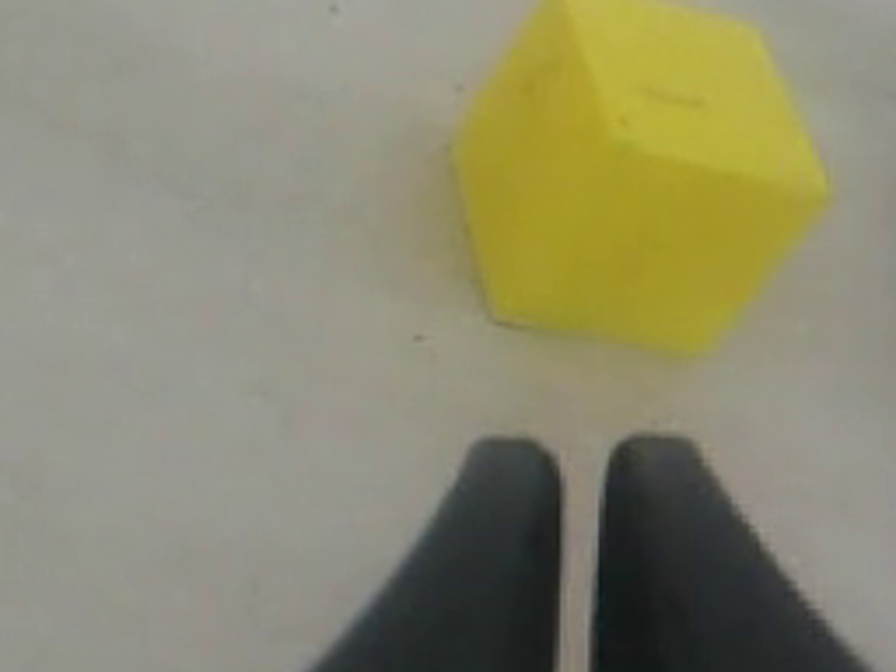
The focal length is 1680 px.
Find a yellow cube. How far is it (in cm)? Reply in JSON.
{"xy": [635, 166], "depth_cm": 36.6}
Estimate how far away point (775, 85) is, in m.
0.413
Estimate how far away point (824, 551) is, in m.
0.396
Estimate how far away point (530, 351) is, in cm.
39.5
